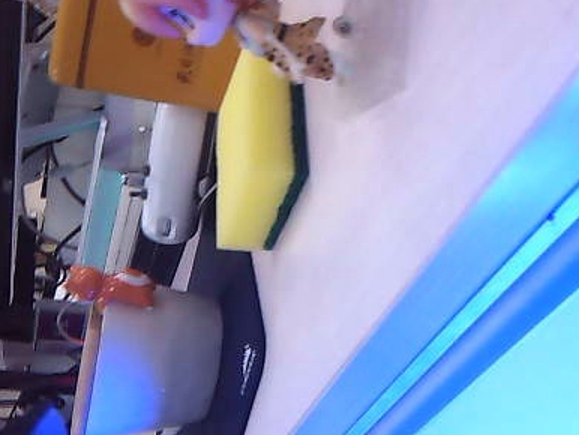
Operator: If this photo were flipped top-to-bottom, would the white cup be to the left or right of the sponge?
Robot: Left
Operator: Is a rightward sweep from the image centre the one that risks meeting the white cup?
Robot: No
